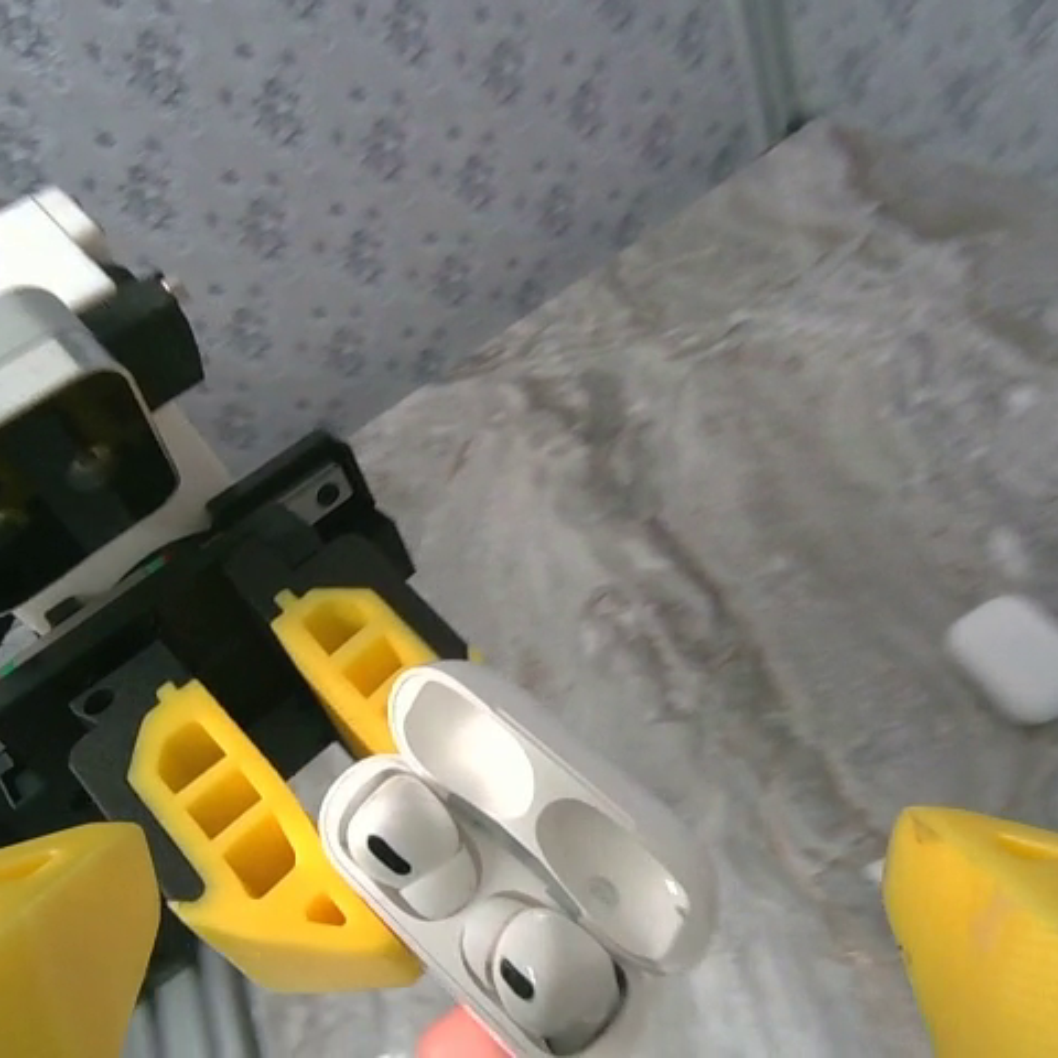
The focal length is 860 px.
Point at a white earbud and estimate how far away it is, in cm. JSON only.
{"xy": [402, 836], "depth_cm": 13.0}
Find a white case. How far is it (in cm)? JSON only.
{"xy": [602, 854], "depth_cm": 12.5}
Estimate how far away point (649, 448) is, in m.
0.584
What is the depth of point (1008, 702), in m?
0.380
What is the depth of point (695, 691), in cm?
45.7
